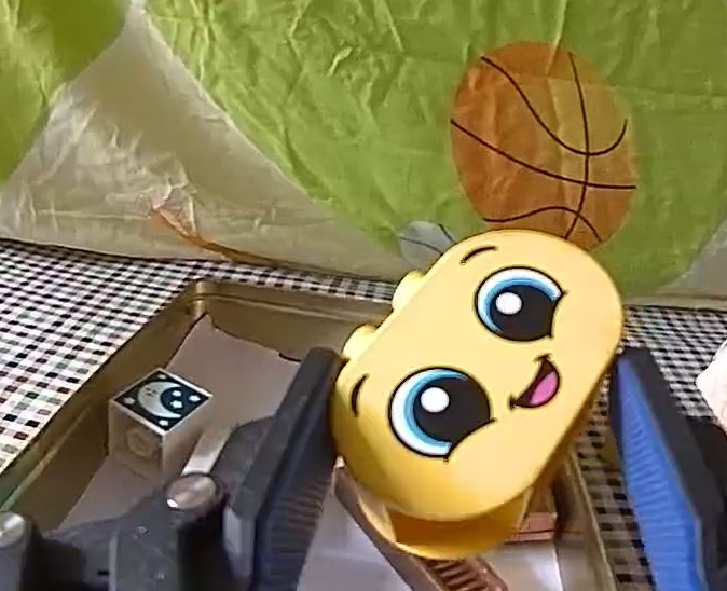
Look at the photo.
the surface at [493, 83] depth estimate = 0.447 m.
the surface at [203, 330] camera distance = 0.379 m.
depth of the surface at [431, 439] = 0.105 m.
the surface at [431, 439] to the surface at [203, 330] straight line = 0.293 m.
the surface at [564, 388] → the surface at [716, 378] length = 0.086 m.
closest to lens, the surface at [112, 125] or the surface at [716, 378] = The surface at [716, 378].
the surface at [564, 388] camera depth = 0.107 m.
